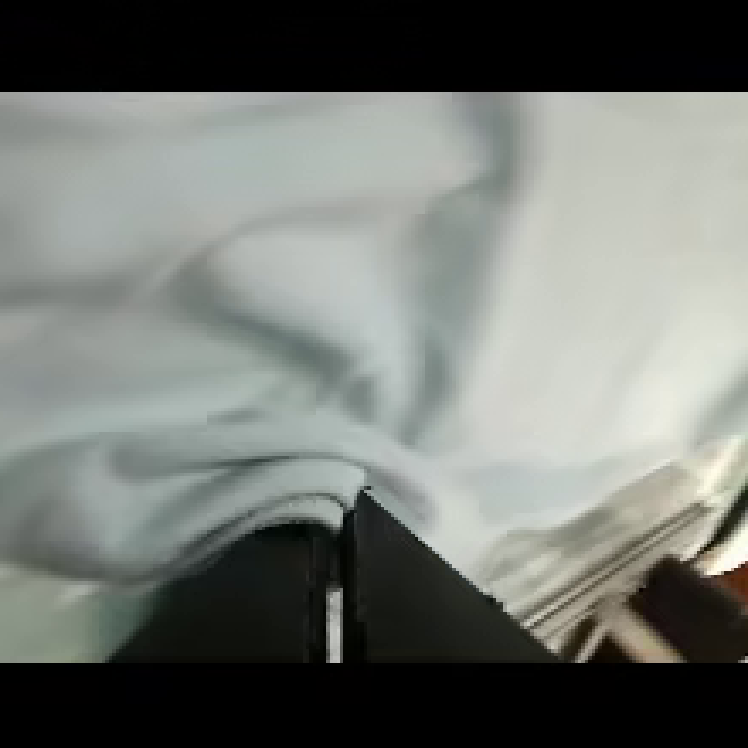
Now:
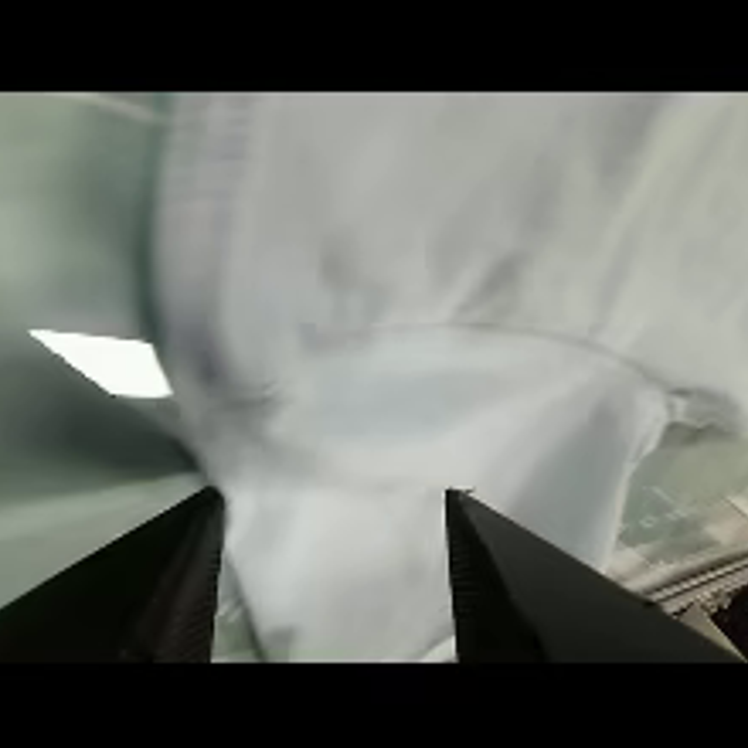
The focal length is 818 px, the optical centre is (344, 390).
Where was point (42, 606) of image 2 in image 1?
on the gripper
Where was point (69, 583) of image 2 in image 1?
on the gripper
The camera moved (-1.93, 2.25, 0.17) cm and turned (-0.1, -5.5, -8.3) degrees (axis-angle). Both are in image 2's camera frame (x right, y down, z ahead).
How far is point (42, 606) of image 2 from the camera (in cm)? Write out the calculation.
In image 1: it moves with the camera, so can't triangulate
Depth by eye ≈ 7.5 cm
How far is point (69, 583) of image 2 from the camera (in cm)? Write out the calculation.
In image 1: it moves with the camera, so can't triangulate
Depth by eye ≈ 8.1 cm
